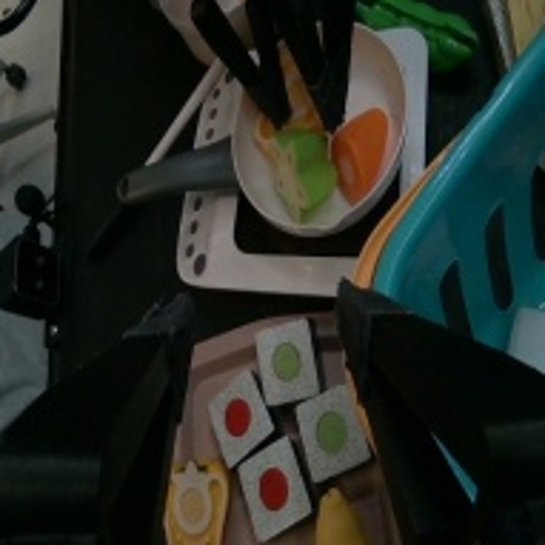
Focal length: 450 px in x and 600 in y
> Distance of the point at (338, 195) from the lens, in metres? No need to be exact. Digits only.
0.30
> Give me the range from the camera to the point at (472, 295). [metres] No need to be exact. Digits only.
0.25
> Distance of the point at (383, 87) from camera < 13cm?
no
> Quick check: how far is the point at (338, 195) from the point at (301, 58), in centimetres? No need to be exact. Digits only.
7
